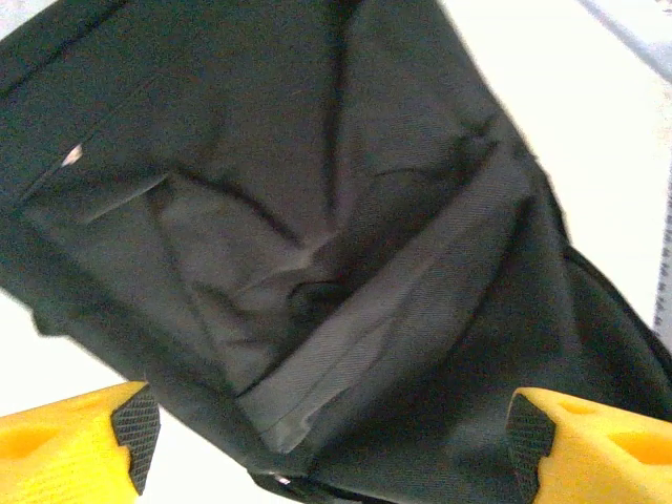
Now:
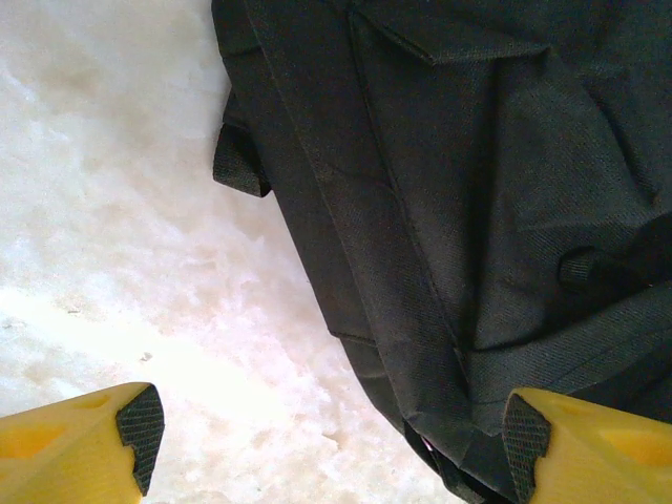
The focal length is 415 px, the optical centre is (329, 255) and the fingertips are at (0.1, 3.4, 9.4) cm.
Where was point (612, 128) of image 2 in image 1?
[251, 205]
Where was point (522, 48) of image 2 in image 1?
[148, 185]
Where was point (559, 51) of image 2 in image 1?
[184, 171]
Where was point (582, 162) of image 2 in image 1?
[236, 237]
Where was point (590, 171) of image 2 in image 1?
[246, 241]
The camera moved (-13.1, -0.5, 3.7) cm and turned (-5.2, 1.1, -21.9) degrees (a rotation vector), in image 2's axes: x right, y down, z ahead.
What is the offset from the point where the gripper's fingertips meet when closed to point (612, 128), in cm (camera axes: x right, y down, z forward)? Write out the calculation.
In image 1: (251, 205)
Lens distortion: small
Corrected for the turn = (251, 205) rotated by (5.2, -1.1, 21.9) degrees = (273, 139)
Shift in x = 273 - 612 = -339 px
Pixels from centre = 273 - 329 = -56 px
Depth = (focal length · move right - pixels from centre · move ahead) / shift = (415 · (-13.1) - (-56) · 3.7) / (-339) = (-5436.5 - (-207.2)) / (-339) = -5229.3 / (-339) = 15.4 cm
Right of the camera ≈ 10.7 cm
Down from the camera ≈ -4.8 cm
From the fingertips = (right, down, depth) - fingertips = (10.7, -4.8, 15.4) - (0.1, 3.4, 9.4) = (10.6, -8.2, 6.0) cm
Would closing now pinch that exact spot? no
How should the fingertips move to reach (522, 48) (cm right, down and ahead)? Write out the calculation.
In image 1: (148, 185)
Lens distortion: small
Corrected for the turn = (148, 185) rotated by (5.2, -1.1, 21.9) degrees = (182, 79)
Shift in x = 182 - 522 = -340 px
Pixels from centre = 182 - 329 = -147 px
Depth = (focal length · move right - pixels from centre · move ahead) / shift = (415 · (-13.1) - (-147) · 3.7) / (-340) = (-5436.5 - (-543.9)) / (-340) = -4892.6 / (-340) = 14.4 cm
Right of the camera ≈ 6.8 cm
Down from the camera ≈ -7.3 cm
From the fingertips = (right, down, depth) - fingertips = (6.8, -7.3, 14.4) - (0.1, 3.4, 9.4) = (6.7, -10.7, 5.0) cm
Would closing now pinch that exact spot? no
